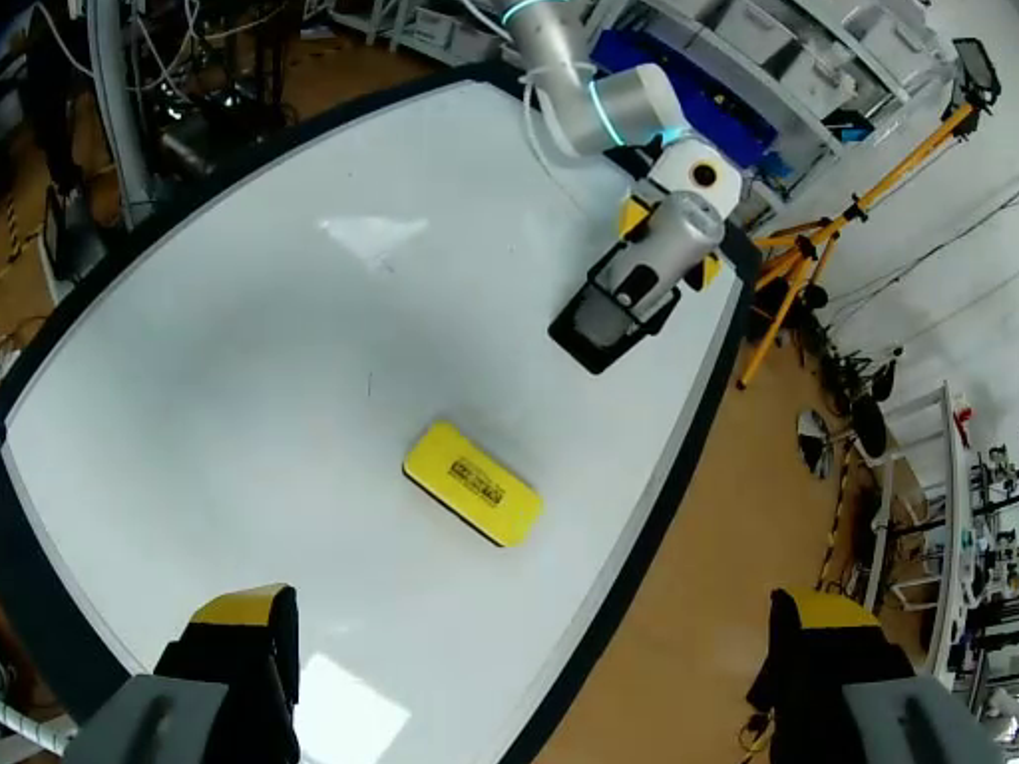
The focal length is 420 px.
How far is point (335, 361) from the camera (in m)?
0.333
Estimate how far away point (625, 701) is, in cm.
106.3
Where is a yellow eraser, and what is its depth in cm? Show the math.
Location: (446, 464)
Endpoints: (417, 441), (530, 530)
Apparent size = sqrt((530 - 417)^2 + (530 - 441)^2) = 144 px
Physical size: about 11.1 cm
Distance from the camera = focal length * physical size / apparent size = 420 * 11.1 / 144 = 32.4 cm
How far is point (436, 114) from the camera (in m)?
0.495
